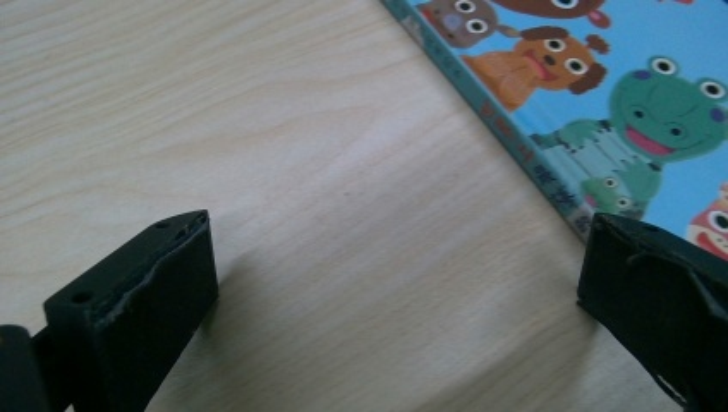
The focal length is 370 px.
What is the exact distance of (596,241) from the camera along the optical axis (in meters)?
0.08

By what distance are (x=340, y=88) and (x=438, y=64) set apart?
0.03 meters

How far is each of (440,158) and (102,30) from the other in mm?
134

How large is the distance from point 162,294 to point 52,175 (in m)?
0.08

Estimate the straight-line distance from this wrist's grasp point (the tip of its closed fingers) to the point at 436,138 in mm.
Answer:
31

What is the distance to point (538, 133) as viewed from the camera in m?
0.11

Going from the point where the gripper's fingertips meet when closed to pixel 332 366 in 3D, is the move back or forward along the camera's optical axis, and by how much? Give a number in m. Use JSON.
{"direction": "back", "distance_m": 0.023}

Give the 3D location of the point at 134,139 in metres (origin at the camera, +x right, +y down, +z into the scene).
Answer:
(-0.073, -0.021, 0.118)

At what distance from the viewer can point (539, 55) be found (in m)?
0.12

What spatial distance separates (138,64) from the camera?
0.13 meters

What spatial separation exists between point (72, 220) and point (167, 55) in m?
0.06

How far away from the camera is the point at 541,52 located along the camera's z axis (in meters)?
0.12

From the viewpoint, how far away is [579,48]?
12.3cm

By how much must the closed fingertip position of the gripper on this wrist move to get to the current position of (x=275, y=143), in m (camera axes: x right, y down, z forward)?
(-0.037, -0.027, 0.002)

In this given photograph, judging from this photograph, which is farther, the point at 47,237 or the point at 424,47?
the point at 424,47

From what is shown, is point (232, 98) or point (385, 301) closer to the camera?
point (385, 301)

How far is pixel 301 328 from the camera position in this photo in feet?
0.31

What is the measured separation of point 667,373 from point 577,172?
0.184 ft

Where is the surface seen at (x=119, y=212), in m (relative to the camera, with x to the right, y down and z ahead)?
(-0.071, 0.002, 0.107)

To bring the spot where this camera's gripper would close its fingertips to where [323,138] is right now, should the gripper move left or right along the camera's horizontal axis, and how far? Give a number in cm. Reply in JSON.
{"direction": "left", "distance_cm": 2.2}

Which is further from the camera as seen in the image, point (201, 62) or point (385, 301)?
point (201, 62)

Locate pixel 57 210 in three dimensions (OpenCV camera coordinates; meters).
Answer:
(-0.090, 0.001, 0.108)

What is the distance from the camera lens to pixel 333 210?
106 millimetres

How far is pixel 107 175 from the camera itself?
11.2 centimetres

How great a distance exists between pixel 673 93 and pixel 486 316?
9.4cm
